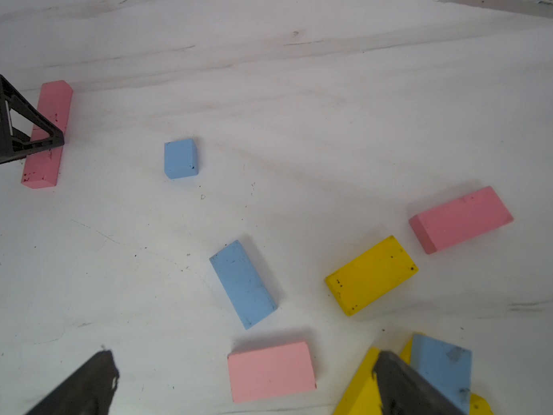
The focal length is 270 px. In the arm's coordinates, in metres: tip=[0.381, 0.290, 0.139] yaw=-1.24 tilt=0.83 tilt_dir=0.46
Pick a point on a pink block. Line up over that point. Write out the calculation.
Pink block: pixel (268, 372)
Spot straight below the gripper: (264, 347)
Offset right in the image ≈ 0.002 m
Offset up in the image ≈ -0.016 m
Image right, in the arm's axes = (cos(yaw), sin(yaw)) = (cos(-1.24), sin(-1.24)) = (0.325, -0.946)
Image up, in the arm's axes = (-sin(yaw), cos(yaw)) = (0.946, 0.325)
Move = offset right · image right + offset up · image up = 0.002 · (0.325, -0.946) + (-0.016) · (0.946, 0.325) = (-0.014, -0.007) m
New position = tip + move = (0.381, 0.290) + (-0.014, -0.007) = (0.367, 0.283) m
Distance to move = √((-0.014)² + (-0.007)²) = 0.016 m
Already lined up (within 0.02 m)? 0.016 < 0.02, so yes
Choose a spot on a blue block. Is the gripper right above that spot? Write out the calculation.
Blue block: pixel (252, 301)
Spot straight below the gripper: (264, 347)
Offset right in the image ≈ -0.010 m
Offset up in the image ≈ 0.031 m
Image right, in the arm's axes = (cos(yaw), sin(yaw)) = (cos(-1.24), sin(-1.24)) = (0.325, -0.946)
Image up, in the arm's axes = (-sin(yaw), cos(yaw)) = (0.946, 0.325)
Move = offset right · image right + offset up · image up = -0.010 · (0.325, -0.946) + 0.031 · (0.946, 0.325) = (0.026, 0.020) m
New position = tip + move = (0.381, 0.290) + (0.026, 0.020) = (0.407, 0.310) m
Distance to move = √(0.026² + 0.020²) = 0.033 m
Lined up (within 0.02 m)? 0.033 ≥ 0.02, so no
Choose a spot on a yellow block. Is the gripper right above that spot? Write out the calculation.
Yellow block: pixel (380, 269)
Spot straight below the gripper: (264, 347)
Offset right in the image ≈ 0.087 m
Offset up in the image ≈ 0.051 m
Image right, in the arm's axes = (cos(yaw), sin(yaw)) = (cos(-1.24), sin(-1.24)) = (0.325, -0.946)
Image up, in the arm's axes = (-sin(yaw), cos(yaw)) = (0.946, 0.325)
Move = offset right · image right + offset up · image up = 0.087 · (0.325, -0.946) + 0.051 · (0.946, 0.325) = (0.077, -0.066) m
New position = tip + move = (0.381, 0.290) + (0.077, -0.066) = (0.458, 0.224) m
Distance to move = √(0.077² + (-0.066)²) = 0.101 m
Lined up (within 0.02 m)? 0.101 ≥ 0.02, so no
